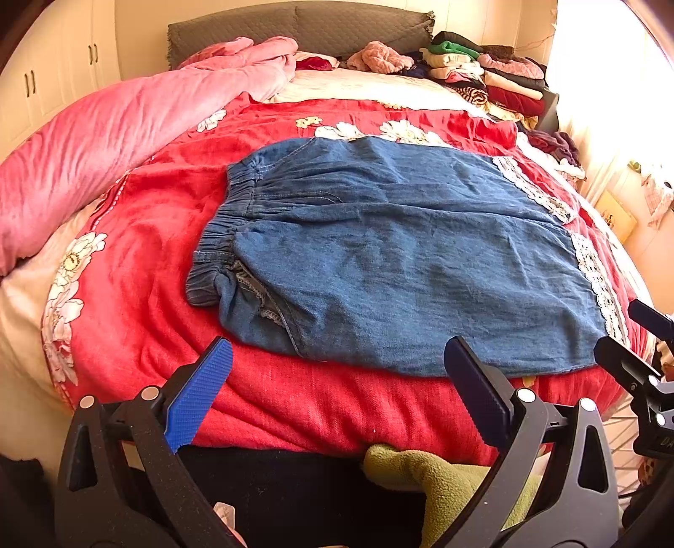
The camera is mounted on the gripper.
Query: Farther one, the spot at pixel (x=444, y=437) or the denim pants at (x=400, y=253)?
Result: It would be the denim pants at (x=400, y=253).
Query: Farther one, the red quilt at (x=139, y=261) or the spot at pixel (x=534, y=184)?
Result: It would be the spot at pixel (x=534, y=184).
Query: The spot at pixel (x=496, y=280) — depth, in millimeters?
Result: The depth is 210 mm.
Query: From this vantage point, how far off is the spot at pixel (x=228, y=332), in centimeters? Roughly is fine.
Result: The spot at pixel (x=228, y=332) sits about 17 cm away.
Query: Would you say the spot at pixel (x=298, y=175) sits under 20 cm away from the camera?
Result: no
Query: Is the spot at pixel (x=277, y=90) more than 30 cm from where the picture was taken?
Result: yes
